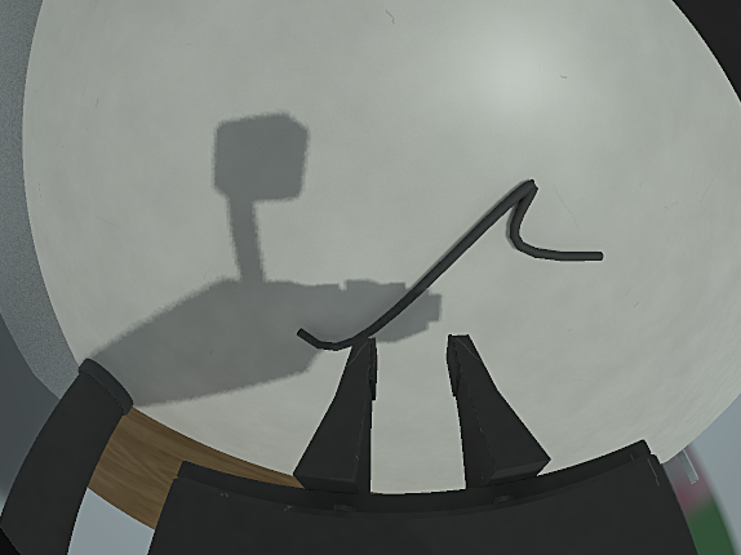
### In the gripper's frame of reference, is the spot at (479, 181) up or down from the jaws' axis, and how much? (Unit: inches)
up: 2.0

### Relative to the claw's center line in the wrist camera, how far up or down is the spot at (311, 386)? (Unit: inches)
down: 3.7

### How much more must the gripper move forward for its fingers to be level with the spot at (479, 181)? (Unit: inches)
2.0

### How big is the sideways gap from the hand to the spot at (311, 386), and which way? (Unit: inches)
left: 2.6

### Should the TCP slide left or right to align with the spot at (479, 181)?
right

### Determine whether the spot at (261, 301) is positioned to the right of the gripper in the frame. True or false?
False.

